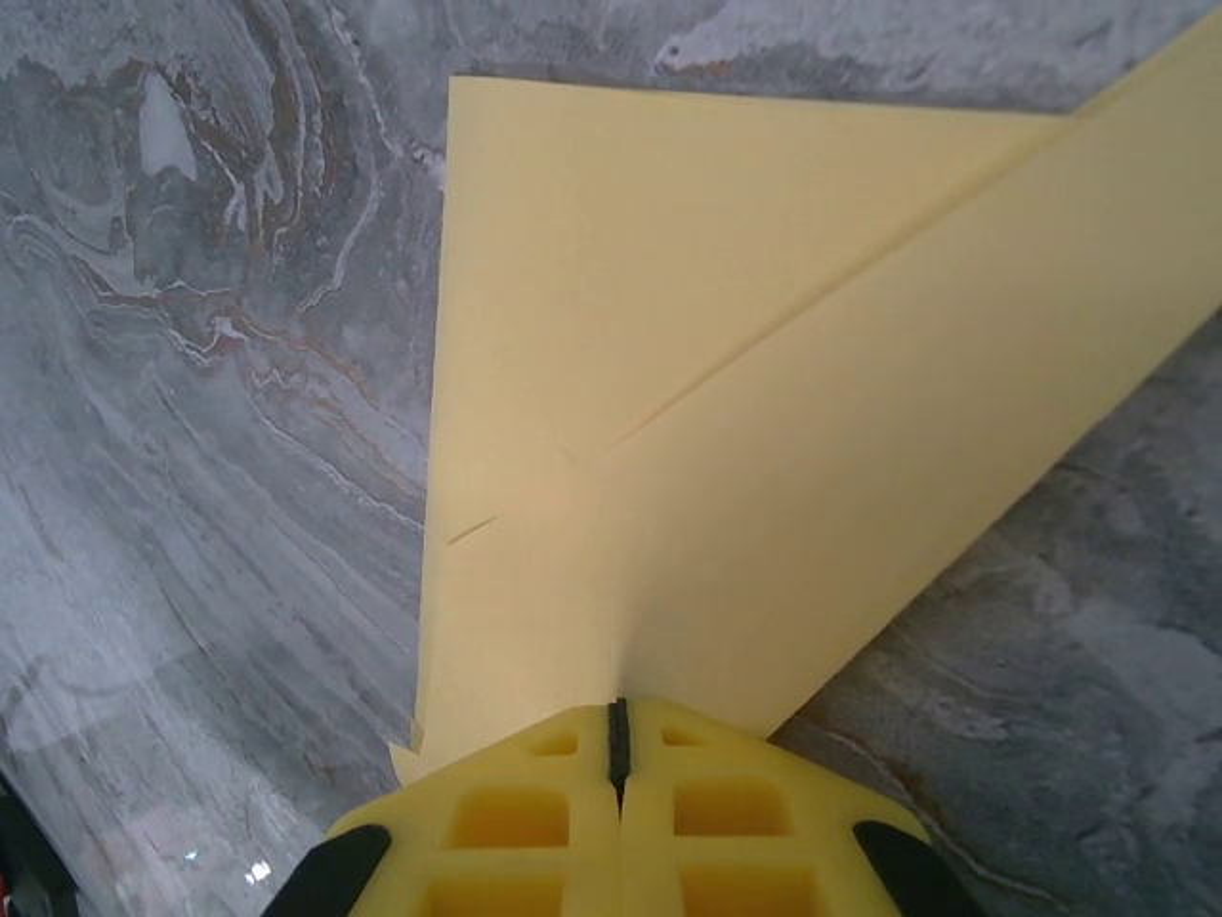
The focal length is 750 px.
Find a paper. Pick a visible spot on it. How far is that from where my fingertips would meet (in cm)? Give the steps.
Where the fingertips would meet: at (622, 741), depth ≈ 9.3 cm
Paper: at (766, 348), depth ≈ 7.2 cm
Forward = object depth − fingertip depth = 7.2 − 9.3 = -2.1 cm
Right of the fingertips ≈ 1.4 cm
Down from the fingertips ≈ -4.6 cm
Total distance = √(forward² + right² + down²) = √((-2.1)² + 1.4² + (-4.6)²) = 5.2 cm
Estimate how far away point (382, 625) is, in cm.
12.7
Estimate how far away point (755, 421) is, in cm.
7.4
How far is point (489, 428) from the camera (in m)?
0.10
